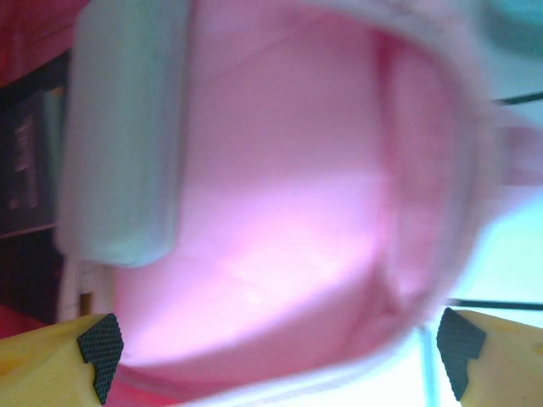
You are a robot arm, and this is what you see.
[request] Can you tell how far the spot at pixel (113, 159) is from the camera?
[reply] Roughly 7.3 inches
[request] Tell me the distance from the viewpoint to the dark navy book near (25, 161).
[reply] Roughly 9.1 inches
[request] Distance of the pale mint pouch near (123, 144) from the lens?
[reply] Roughly 7.3 inches
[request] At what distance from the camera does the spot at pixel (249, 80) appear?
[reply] Roughly 8.1 inches
